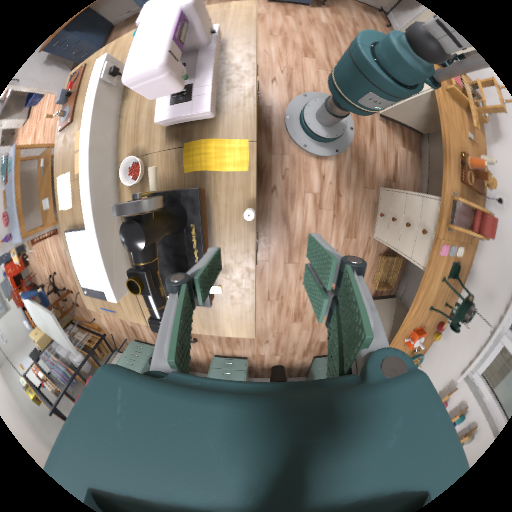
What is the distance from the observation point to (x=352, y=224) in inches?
54.33

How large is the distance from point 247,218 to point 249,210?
0.023 m

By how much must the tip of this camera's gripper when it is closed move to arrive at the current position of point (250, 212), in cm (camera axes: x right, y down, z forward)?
(-2.3, -13.1, 31.7)

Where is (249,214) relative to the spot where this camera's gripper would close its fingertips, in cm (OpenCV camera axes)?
(-2.6, -12.9, 33.1)

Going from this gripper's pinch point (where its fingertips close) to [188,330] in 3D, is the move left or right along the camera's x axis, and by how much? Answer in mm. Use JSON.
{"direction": "left", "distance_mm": 49}

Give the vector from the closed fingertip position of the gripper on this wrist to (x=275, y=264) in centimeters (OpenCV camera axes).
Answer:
(15.9, 6.1, 136.9)

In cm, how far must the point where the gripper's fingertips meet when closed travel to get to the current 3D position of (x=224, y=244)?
42.1

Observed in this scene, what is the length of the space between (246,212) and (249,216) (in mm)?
14

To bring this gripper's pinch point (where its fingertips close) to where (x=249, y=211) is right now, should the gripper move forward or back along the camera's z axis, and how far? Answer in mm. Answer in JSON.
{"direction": "forward", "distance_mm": 316}

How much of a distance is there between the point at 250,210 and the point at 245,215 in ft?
0.065

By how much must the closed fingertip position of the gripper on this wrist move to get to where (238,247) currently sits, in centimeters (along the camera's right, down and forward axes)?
(-6.3, -3.8, 40.6)

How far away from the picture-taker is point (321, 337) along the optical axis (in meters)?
1.885

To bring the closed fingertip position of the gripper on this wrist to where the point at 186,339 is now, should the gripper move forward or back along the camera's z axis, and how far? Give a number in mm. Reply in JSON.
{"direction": "back", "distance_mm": 87}

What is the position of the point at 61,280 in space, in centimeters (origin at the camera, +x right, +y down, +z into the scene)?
(-337.1, 42.5, 182.3)

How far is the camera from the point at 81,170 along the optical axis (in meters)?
0.337

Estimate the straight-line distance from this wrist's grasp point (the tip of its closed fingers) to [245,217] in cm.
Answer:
34.6

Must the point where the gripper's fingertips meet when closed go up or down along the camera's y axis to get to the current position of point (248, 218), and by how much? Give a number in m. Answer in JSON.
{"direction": "up", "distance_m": 0.116}

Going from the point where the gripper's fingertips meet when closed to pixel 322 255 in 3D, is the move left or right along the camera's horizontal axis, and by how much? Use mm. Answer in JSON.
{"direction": "right", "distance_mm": 46}

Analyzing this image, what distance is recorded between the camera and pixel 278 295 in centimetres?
166.5

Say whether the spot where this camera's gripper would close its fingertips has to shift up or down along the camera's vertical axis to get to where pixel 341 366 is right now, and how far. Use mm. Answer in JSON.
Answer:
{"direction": "down", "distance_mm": 46}
